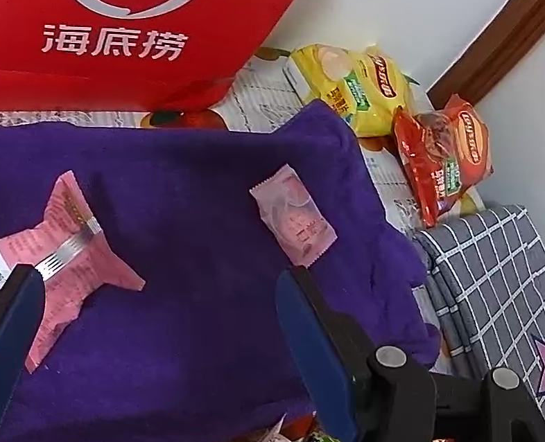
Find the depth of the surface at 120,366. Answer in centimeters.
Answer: 23.6 cm
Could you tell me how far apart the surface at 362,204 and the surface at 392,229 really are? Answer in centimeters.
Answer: 3.4 cm
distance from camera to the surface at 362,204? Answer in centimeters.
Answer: 36.8 cm
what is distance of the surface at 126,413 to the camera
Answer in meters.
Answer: 0.223 m
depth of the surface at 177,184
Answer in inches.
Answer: 12.2 in
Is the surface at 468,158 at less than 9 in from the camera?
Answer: no
